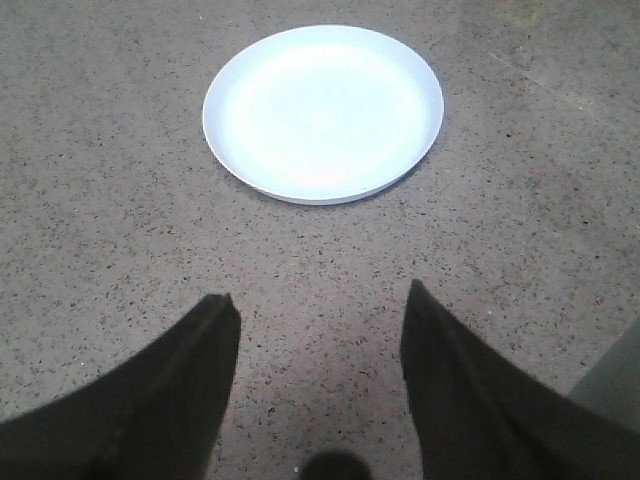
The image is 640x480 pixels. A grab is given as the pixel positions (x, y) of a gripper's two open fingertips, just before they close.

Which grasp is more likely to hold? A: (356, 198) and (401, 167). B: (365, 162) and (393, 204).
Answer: B

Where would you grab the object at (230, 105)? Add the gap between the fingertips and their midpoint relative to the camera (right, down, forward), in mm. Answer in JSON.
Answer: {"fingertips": [[271, 235], [295, 145]], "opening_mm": 80, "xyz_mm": [-26, -22, 351]}

